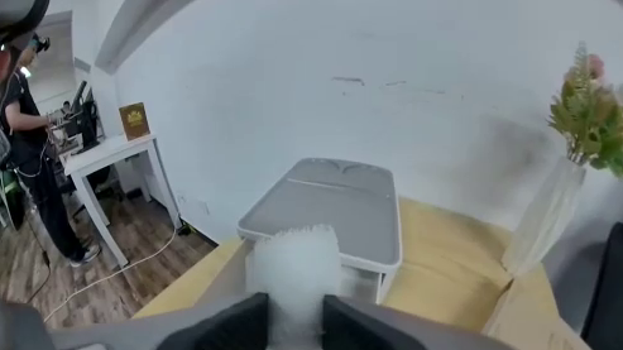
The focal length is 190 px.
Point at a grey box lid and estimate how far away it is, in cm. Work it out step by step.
Location: (350, 196)
Edge pixels: (269, 190), (400, 226)
Span in the image = √((400 - 269)² + (226 - 190)²) = 136 px
Real span ≈ 22.0 cm
Distance from the camera = focal length · real span / span in the image = 190 · 22.0 / 136 = 30.7 cm
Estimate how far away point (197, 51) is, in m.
0.616
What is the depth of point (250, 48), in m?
0.508
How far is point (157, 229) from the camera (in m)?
1.412
